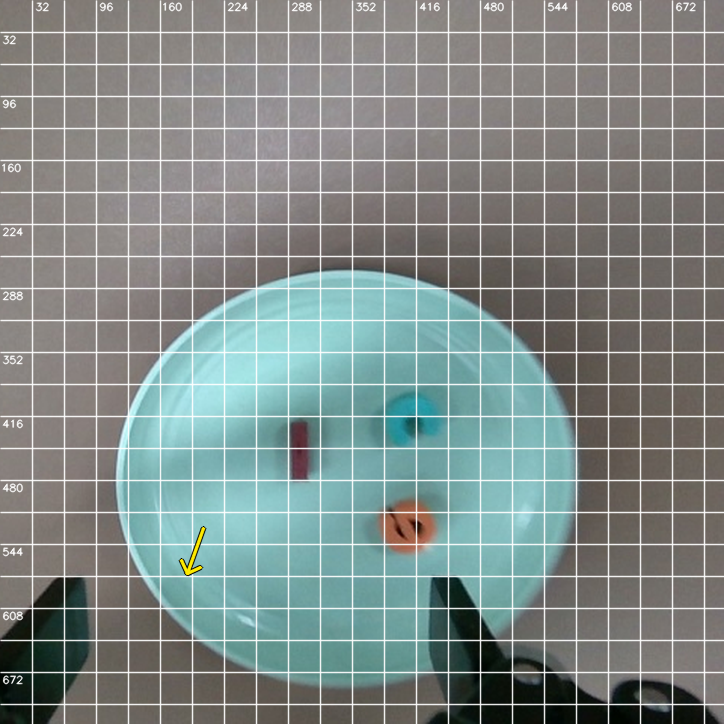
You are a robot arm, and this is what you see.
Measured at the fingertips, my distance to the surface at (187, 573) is 5 in.
